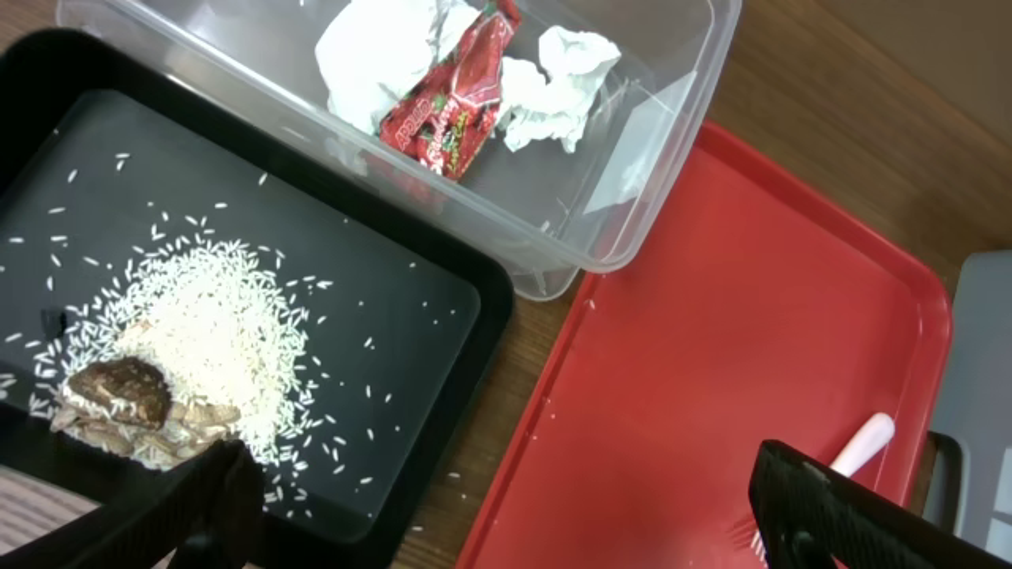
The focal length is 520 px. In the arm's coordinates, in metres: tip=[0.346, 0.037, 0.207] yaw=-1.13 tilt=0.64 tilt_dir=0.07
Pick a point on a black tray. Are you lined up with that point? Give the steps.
Black tray: at (419, 294)
Spot straight below the gripper: (410, 389)
Gap right in the picture ≈ 0.003 m
Gap up in the picture ≈ 0.056 m
Picture right, in the arm's axes = (cos(yaw), sin(yaw)) = (cos(-1.13), sin(-1.13)) = (0.427, -0.904)
Picture up, in the arm's axes = (-sin(yaw), cos(yaw)) = (0.904, 0.427)
Move = gap right × picture right + gap up × picture up = 0.003 × (0.427, -0.904) + 0.056 × (0.904, 0.427) = (0.052, 0.021) m
New position = tip + move = (0.346, 0.037) + (0.052, 0.021) = (0.398, 0.058) m
Length of the move = √(0.052² + 0.021²) = 0.056 m
Lined up (within 0.02 m)? 0.056 ≥ 0.02, so no
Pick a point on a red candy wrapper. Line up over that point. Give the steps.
Red candy wrapper: at (437, 127)
Spot straight below the gripper: (410, 389)
Gap right in the picture ≈ 0.007 m
Gap up in the picture ≈ 0.151 m
Picture right, in the arm's axes = (cos(yaw), sin(yaw)) = (cos(-1.13), sin(-1.13)) = (0.427, -0.904)
Picture up, in the arm's axes = (-sin(yaw), cos(yaw)) = (0.904, 0.427)
Move = gap right × picture right + gap up × picture up = 0.007 × (0.427, -0.904) + 0.151 × (0.904, 0.427) = (0.139, 0.058) m
New position = tip + move = (0.346, 0.037) + (0.139, 0.058) = (0.485, 0.095) m
Length of the move = √(0.139² + 0.058²) = 0.151 m
Lined up already (within 0.02 m)? 0.151 ≥ 0.02, so no
